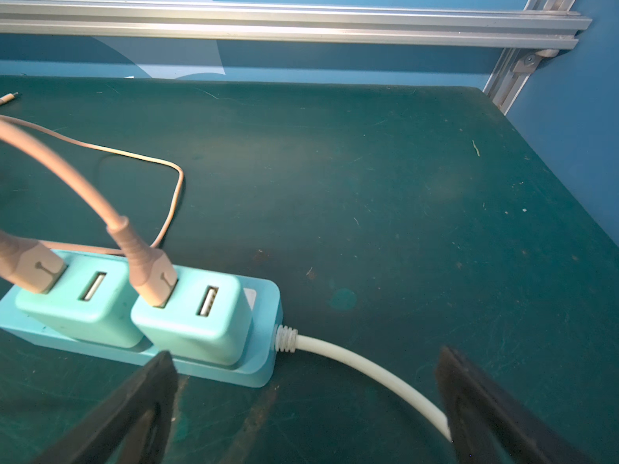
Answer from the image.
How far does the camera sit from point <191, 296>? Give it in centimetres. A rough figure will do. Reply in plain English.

Measured from the camera, point <191, 296> is 12 cm away.

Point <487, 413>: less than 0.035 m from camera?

No.

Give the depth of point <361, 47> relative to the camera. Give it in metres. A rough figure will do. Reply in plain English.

Relative to the camera, point <361, 47> sits at a depth of 0.36 m.

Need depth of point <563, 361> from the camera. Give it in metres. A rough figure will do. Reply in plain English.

In camera coordinates, point <563, 361> has a depth of 0.18 m.

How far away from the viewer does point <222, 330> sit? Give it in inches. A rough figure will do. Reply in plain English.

From the viewpoint of this photo, point <222, 330> is 4 in away.

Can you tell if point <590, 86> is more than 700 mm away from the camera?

No.

